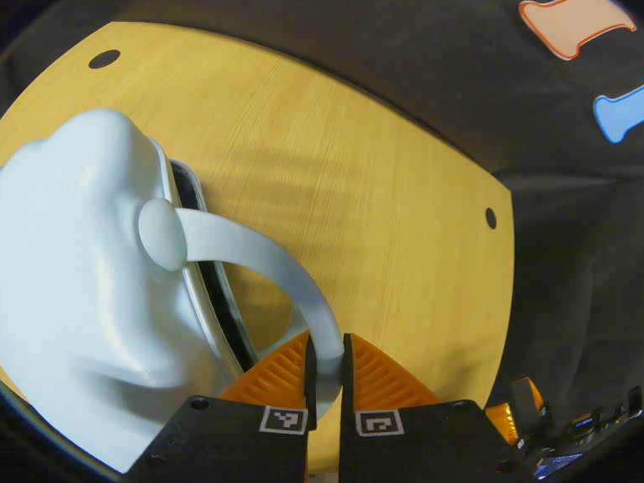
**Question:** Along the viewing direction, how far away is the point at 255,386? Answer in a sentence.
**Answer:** The point at 255,386 sits about 8.8 centimeters away.

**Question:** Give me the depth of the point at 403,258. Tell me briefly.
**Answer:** Close to 39.3 centimeters.

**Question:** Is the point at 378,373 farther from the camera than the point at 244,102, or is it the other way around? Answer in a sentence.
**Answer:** That would be the point at 244,102.

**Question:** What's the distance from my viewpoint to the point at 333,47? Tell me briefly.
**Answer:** Maybe 30.6 centimeters.

